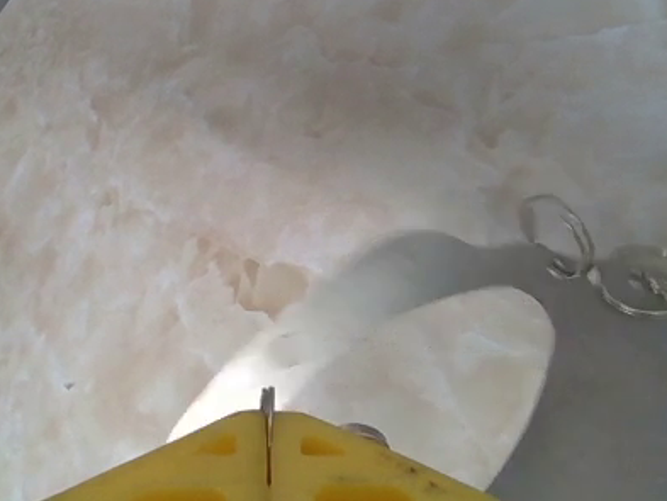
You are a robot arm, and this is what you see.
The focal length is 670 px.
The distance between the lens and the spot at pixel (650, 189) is 22 centimetres.
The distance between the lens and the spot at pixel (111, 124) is 42 centimetres.
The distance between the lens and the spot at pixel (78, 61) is 48 centimetres.
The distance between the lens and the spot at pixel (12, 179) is 46 centimetres.
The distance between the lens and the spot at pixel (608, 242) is 22 centimetres.
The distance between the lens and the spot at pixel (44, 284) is 38 centimetres.
